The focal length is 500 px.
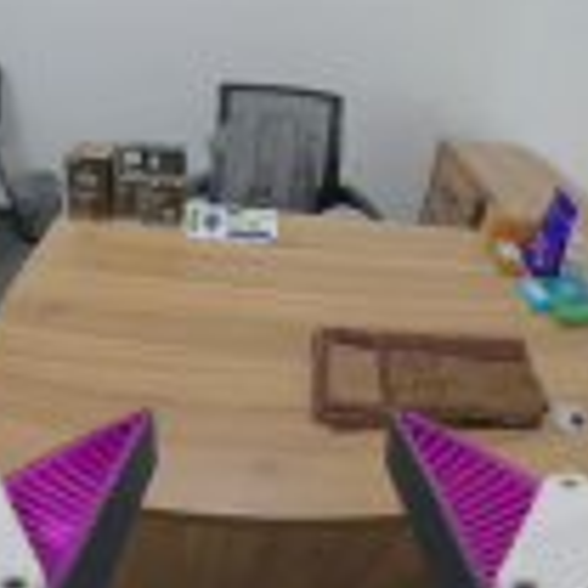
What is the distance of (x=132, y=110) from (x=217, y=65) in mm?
417

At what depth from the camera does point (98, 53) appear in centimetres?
177.3

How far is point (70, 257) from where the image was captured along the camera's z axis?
857 millimetres

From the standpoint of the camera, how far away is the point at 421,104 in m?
2.035

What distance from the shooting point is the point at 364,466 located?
1.968ft

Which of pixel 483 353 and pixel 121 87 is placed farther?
pixel 121 87

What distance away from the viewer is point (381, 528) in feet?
1.868

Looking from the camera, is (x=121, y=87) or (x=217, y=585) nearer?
(x=217, y=585)

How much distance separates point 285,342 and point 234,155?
32.73 inches

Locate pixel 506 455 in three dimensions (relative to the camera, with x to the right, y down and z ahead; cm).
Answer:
(29.7, 23.5, 62.9)

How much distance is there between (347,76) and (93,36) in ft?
3.599

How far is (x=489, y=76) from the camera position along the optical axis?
1979mm

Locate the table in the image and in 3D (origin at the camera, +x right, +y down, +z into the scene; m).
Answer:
[183,325], at (-0.172, 0.051, 0.765)

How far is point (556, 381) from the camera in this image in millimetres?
758

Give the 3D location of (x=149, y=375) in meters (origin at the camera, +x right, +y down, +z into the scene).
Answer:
(-0.200, 0.119, 0.670)

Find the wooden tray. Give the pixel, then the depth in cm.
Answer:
(421, 375), 71.6 cm

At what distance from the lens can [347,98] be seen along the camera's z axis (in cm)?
199.4

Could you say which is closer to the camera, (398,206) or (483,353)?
(483,353)

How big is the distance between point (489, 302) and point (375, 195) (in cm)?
142.2
